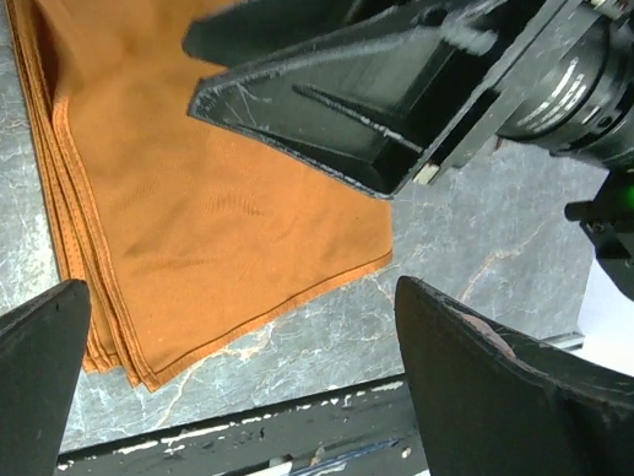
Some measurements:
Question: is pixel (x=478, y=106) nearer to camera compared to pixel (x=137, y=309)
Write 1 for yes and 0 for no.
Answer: 1

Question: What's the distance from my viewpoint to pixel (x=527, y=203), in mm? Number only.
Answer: 618

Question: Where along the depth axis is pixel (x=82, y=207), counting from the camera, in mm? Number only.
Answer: 261

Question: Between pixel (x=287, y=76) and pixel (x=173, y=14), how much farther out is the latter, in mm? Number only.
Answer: 100

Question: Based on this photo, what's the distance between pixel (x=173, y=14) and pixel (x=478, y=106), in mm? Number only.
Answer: 172

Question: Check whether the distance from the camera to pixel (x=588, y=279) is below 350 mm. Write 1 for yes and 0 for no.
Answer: 0

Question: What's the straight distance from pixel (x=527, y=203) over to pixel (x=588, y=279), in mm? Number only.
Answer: 278

